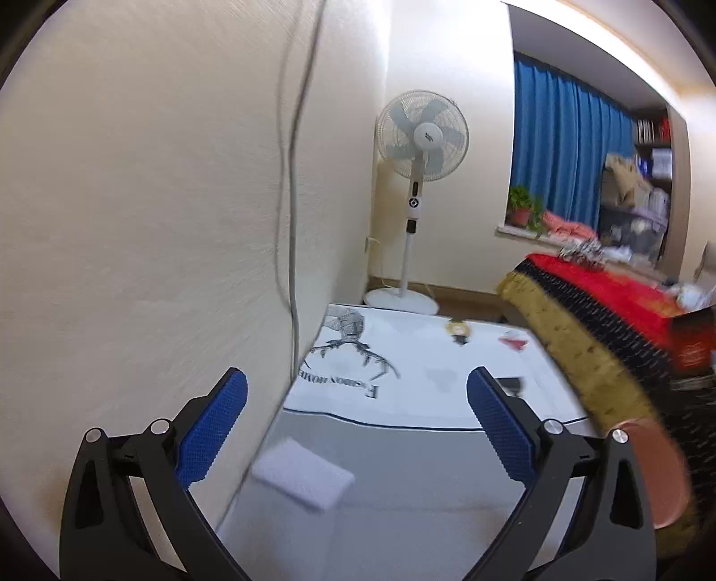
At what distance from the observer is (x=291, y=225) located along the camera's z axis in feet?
1.048

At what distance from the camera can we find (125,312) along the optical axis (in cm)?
10.0

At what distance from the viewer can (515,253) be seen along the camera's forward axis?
1.507m

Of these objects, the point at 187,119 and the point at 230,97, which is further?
the point at 230,97

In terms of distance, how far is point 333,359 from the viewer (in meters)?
0.447

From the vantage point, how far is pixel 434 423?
33.1 centimetres

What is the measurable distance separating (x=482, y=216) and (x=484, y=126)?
55.7 centimetres

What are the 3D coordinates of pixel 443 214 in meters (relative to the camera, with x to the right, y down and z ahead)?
(0.485, -0.440, 1.482)

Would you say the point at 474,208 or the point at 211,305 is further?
the point at 474,208

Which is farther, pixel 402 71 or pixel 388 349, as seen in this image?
pixel 402 71

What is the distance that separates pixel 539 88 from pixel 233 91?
8.915 ft

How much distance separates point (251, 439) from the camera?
0.845 feet

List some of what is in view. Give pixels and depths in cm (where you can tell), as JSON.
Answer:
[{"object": "white crumpled tissue", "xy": [304, 478], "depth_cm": 22.2}, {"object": "white printed floor mat", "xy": [425, 367], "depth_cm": 45.2}, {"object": "hanging cable", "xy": [291, 224]}, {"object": "standing fan", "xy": [421, 134], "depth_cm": 101.7}]

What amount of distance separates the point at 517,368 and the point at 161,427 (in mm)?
535

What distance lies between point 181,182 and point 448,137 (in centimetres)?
123.7

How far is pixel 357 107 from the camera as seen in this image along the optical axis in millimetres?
595

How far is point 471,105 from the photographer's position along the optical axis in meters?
1.236

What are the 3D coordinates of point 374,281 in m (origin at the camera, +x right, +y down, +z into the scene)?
(0.093, -0.060, 1.651)
